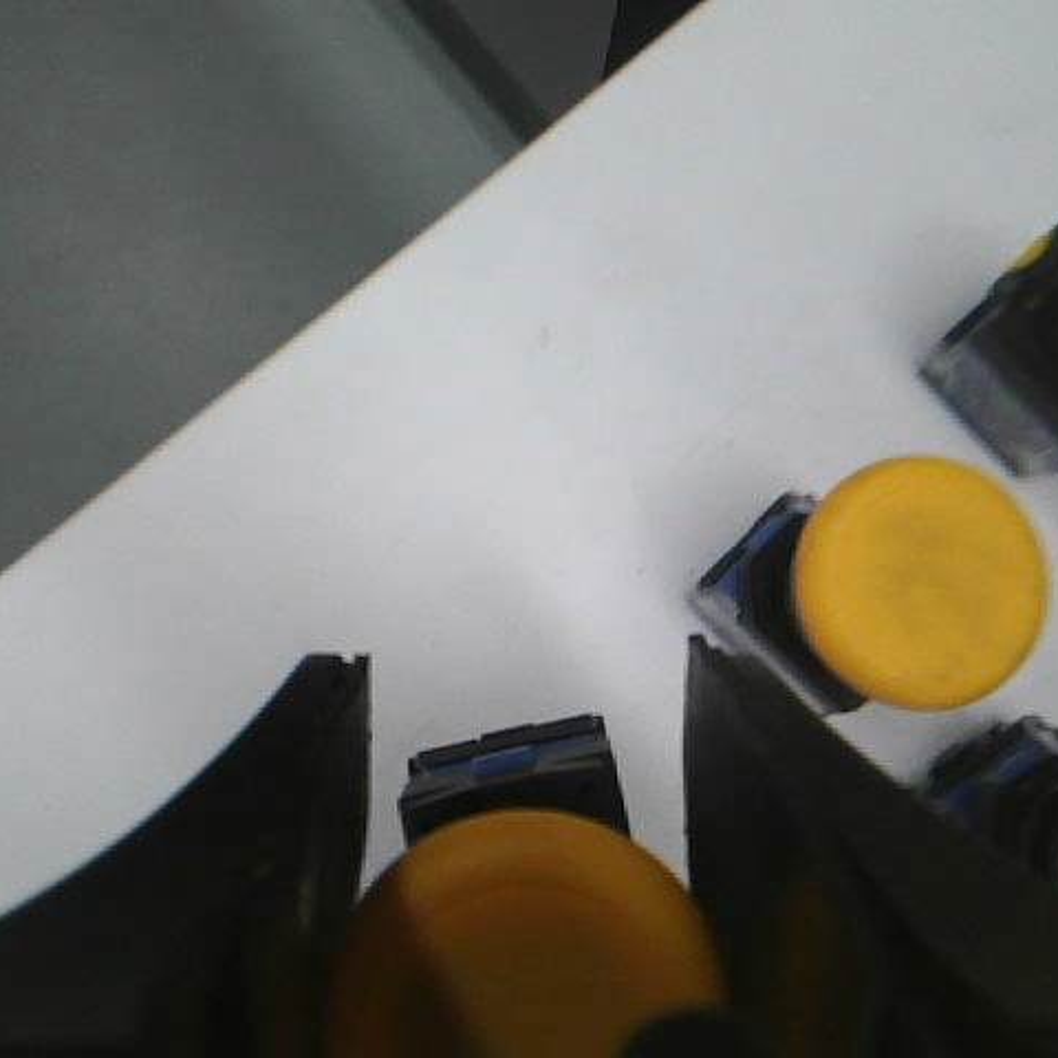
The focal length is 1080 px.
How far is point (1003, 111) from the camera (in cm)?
25.8
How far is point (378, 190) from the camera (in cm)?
103.2
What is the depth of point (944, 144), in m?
0.256
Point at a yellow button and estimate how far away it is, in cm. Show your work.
Pixel: (922, 567)
Edge pixels: (831, 493), (1012, 673)
Apparent size = √((1012 − 831)² + (673 − 493)²) = 255 px
Physical size ≈ 3.7 cm
Distance = focal length × physical size / apparent size = 1080 × 3.7 / 255 = 15.7 cm
